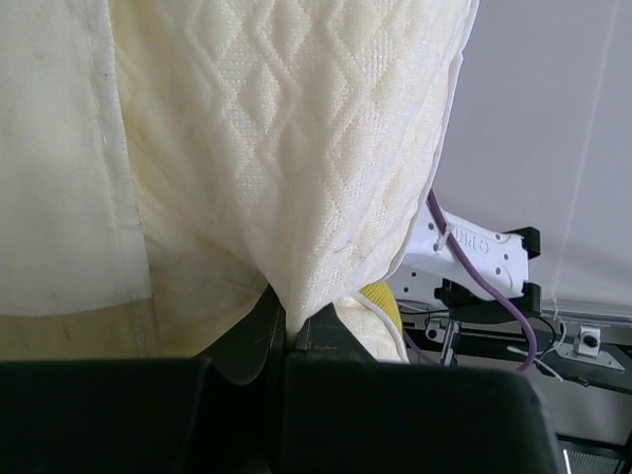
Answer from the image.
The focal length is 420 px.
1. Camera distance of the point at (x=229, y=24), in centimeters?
9.7 centimeters, roughly.
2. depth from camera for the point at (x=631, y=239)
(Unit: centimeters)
Roughly 75.6 centimeters from the viewpoint.
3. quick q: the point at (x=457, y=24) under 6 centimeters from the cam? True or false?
False
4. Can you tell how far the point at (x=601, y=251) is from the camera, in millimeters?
About 780 millimeters.
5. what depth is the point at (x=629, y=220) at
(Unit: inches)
It's about 29.1 inches away.
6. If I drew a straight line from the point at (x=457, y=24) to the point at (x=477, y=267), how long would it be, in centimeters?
Close to 30.8 centimeters.
